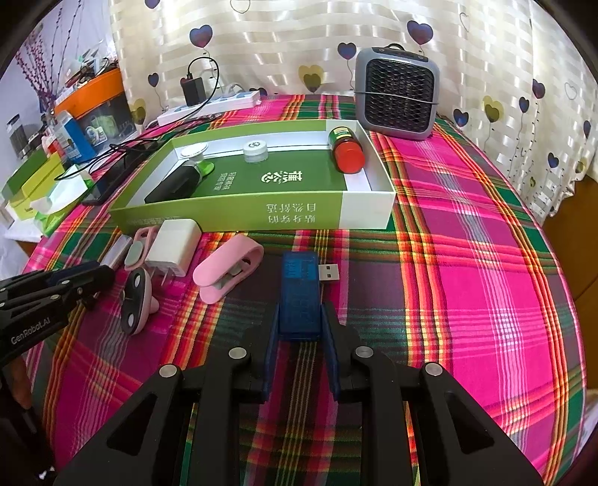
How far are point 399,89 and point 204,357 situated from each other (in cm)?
34.6

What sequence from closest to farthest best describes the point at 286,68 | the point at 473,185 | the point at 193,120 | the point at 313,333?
the point at 313,333, the point at 473,185, the point at 193,120, the point at 286,68

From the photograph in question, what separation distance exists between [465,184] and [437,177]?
0.040m

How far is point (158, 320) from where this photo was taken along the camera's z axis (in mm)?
129

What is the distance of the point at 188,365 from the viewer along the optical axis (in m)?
0.111

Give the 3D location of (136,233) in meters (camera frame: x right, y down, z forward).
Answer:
(-0.131, -0.014, 0.155)

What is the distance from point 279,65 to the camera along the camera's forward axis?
16.26 inches

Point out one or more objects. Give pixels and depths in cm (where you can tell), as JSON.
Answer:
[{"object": "blue USB tester", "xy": [301, 295], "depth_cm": 12.2}, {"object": "plaid tablecloth", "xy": [467, 261], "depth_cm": 14.3}, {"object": "pink clips", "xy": [227, 273]}, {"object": "heart-print curtain", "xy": [280, 41]}, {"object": "green box", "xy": [238, 221], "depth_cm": 16.5}]

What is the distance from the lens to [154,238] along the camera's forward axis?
0.158 meters

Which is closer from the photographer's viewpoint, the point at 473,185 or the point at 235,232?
the point at 235,232

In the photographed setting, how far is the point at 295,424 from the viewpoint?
0.091 metres

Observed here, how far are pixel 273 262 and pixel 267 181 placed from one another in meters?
0.096

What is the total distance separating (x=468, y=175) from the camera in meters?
0.222

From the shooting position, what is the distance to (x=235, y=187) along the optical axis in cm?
21.2

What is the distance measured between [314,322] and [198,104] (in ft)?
1.792

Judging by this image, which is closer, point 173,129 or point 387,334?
point 387,334

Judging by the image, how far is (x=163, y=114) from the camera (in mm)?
431

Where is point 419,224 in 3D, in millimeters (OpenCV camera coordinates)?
(100, -21, 169)
